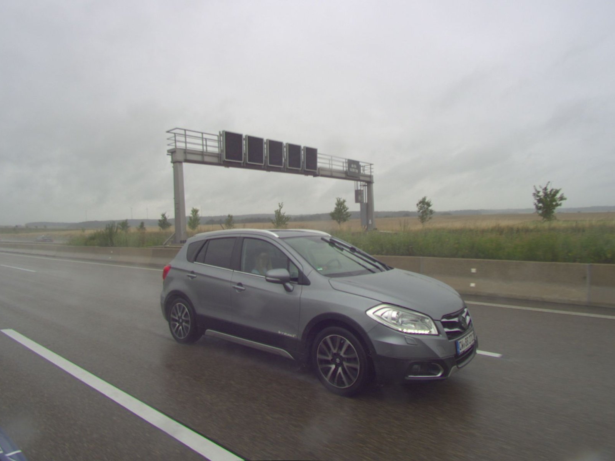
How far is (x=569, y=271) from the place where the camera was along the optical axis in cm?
842

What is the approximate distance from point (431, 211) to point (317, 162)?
591 inches

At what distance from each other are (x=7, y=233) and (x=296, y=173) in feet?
73.4

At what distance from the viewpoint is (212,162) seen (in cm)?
2056

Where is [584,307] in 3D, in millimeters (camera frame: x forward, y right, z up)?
(8023, 5539, -1501)

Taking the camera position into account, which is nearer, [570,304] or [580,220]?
[570,304]

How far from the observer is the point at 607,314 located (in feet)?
22.9

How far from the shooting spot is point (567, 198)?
3088 cm

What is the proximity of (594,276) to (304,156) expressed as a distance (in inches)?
792

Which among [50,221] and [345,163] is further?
[345,163]

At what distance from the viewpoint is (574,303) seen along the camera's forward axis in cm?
822

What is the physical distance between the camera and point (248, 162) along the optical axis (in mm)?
22064

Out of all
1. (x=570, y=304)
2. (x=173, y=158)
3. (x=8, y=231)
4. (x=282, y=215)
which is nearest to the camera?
(x=8, y=231)

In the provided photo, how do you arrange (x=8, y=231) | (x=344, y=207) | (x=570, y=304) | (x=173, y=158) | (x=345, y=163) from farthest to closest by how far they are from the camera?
(x=344, y=207), (x=345, y=163), (x=173, y=158), (x=570, y=304), (x=8, y=231)

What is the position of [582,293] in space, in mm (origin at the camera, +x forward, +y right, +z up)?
(8159, 5596, -1241)

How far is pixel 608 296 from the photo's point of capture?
7.89m

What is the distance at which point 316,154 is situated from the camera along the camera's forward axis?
2716cm

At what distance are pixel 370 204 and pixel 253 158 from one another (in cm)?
1479

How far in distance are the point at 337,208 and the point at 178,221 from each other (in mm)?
26704

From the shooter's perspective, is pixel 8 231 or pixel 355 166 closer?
pixel 8 231

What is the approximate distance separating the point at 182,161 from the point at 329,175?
12.8 metres

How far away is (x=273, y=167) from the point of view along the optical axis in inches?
947

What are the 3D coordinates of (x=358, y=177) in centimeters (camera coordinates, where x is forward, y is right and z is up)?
(3211, 420, 431)
